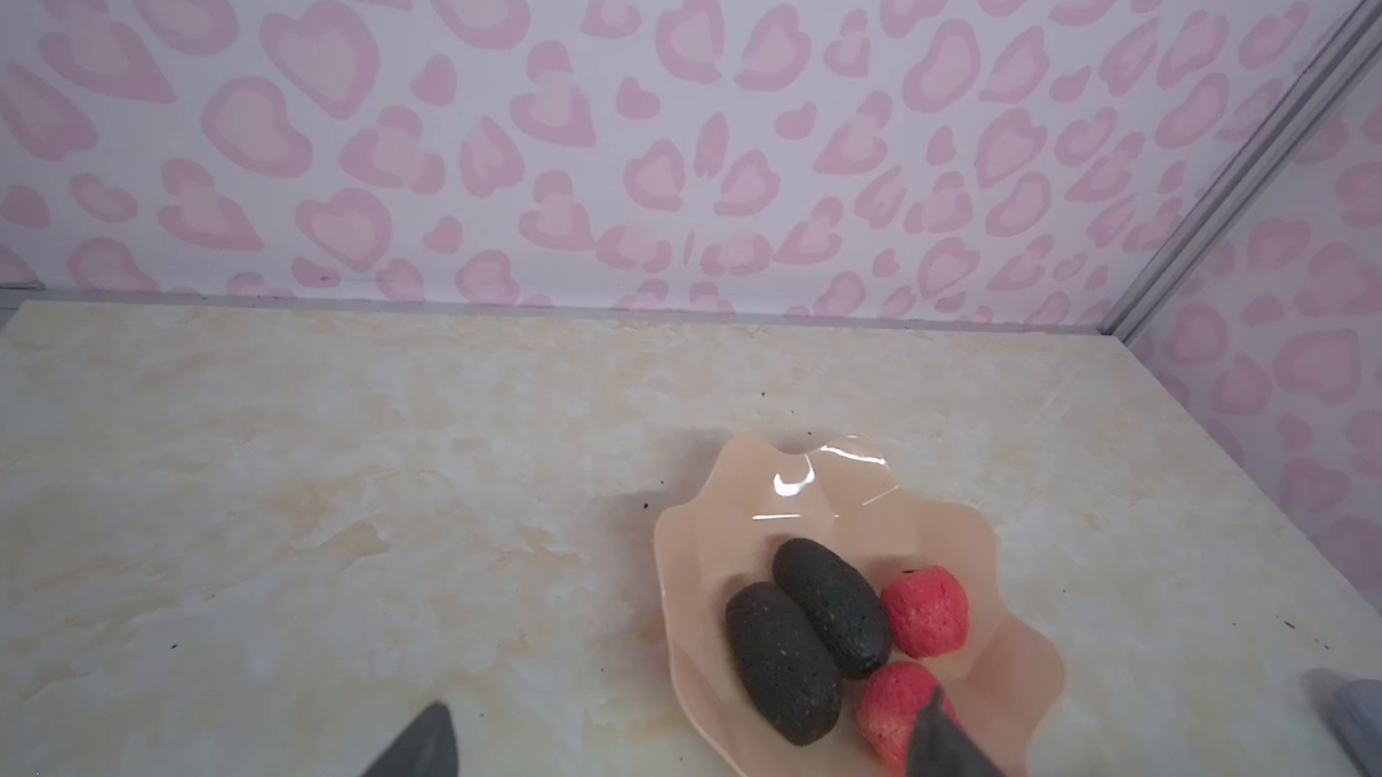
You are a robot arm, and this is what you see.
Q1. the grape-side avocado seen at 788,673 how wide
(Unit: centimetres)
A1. About 5.1 cm, judging by the image.

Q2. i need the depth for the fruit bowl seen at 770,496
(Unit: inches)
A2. 17.8 in, roughly.

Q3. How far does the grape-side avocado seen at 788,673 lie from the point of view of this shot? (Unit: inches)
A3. Around 13.7 in.

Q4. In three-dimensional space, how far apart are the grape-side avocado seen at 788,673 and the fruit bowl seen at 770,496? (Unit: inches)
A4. Just about 5.1 in.

